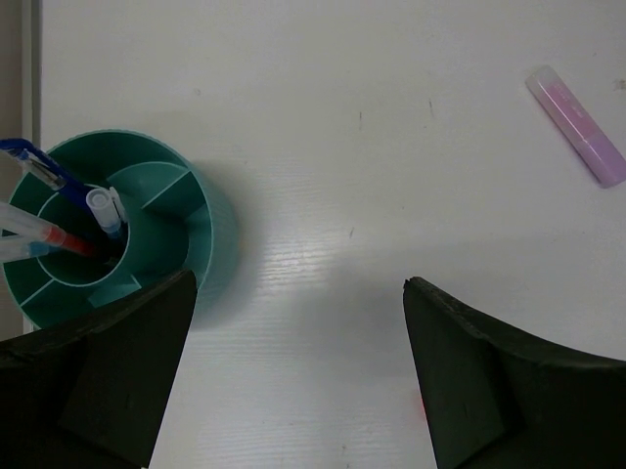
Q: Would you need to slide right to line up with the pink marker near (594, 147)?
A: Yep
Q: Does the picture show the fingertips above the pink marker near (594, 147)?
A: Nope
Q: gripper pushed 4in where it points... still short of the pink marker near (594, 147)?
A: Yep
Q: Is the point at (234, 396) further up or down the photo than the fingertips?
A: Down
